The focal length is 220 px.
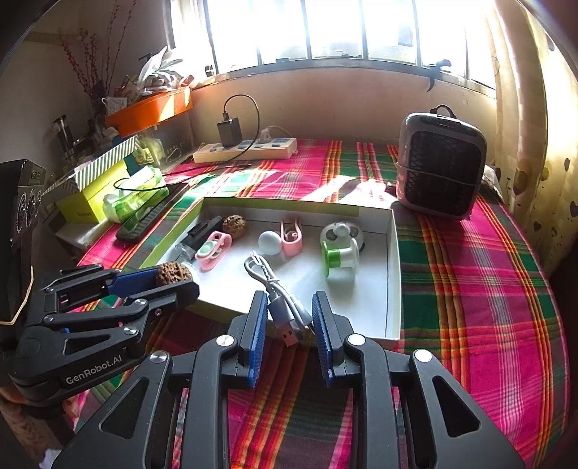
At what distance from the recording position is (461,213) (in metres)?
0.22

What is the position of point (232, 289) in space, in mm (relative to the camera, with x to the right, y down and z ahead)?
(-54, 46, 208)

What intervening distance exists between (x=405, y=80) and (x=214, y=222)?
53.3 centimetres

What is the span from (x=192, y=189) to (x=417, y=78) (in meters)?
0.57

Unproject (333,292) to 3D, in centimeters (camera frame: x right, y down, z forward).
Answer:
(4.1, 4.5, 19.3)

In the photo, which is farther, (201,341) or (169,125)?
(169,125)

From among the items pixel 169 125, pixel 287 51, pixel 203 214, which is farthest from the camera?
pixel 169 125

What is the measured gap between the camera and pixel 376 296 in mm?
182

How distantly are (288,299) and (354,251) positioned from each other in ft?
0.32

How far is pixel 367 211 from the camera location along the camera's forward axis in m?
0.23

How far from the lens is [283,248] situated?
0.758ft

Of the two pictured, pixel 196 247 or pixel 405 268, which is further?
pixel 196 247

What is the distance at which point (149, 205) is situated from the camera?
0.36 m

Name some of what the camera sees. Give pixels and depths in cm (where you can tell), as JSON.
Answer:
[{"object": "plaid cloth", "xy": [470, 289], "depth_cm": 16.8}, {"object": "coiled white USB cable", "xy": [280, 296]}, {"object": "walnut", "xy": [172, 273], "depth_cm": 14.2}]

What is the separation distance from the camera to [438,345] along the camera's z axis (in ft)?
0.46

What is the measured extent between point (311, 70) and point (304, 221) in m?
0.44

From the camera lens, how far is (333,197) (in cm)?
30.9

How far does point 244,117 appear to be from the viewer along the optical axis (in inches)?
21.98
